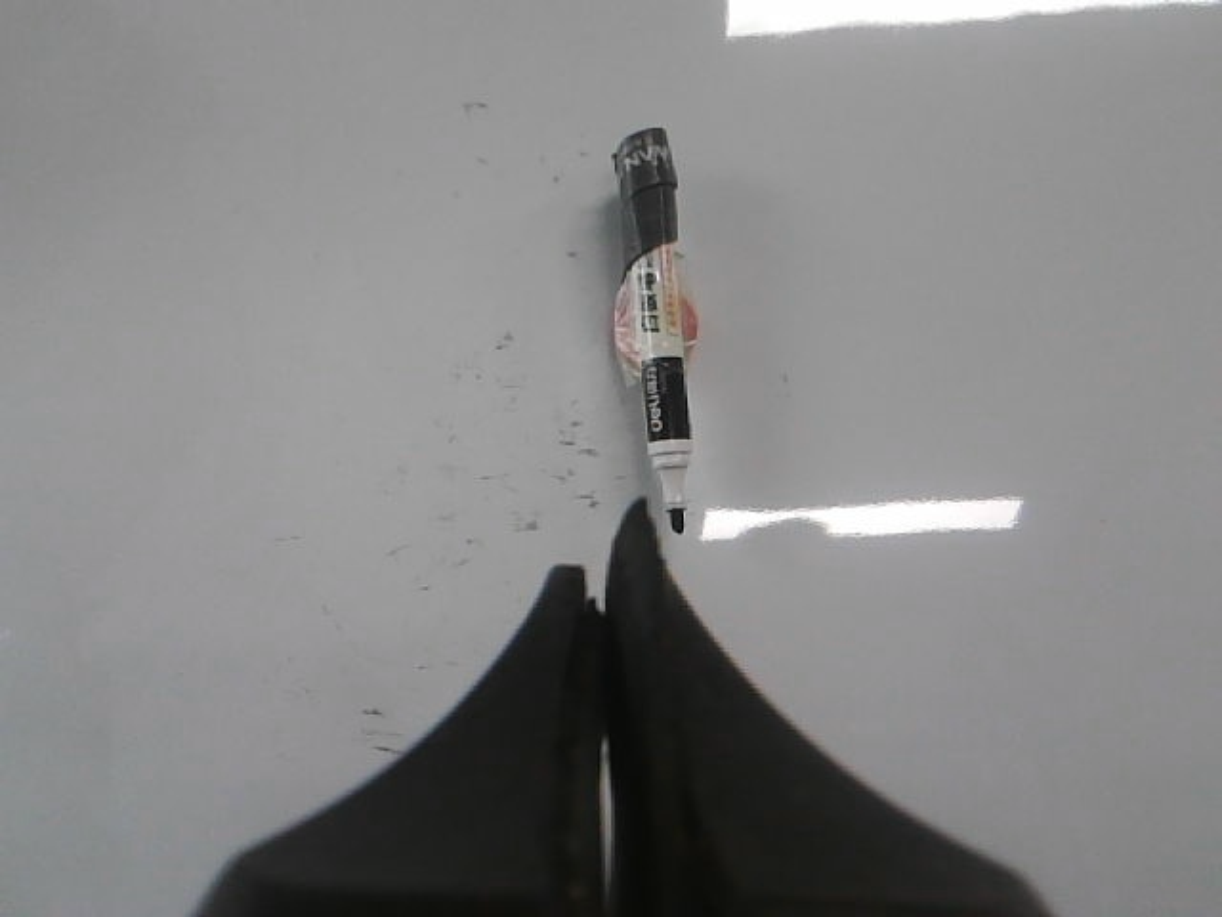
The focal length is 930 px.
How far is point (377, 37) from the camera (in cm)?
36.3
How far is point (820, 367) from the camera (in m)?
0.336
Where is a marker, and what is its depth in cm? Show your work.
Location: (642, 161)
Opposite edges: (642, 131), (673, 527)
Size in the image = √((673 - 642)² + (527 - 131)²) = 397 px
Actual size ≈ 13.5 cm
Distance from the camera = focal length × actual size / size in the image = 930 × 13.5 / 397 = 31.6 cm
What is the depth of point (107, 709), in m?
0.323
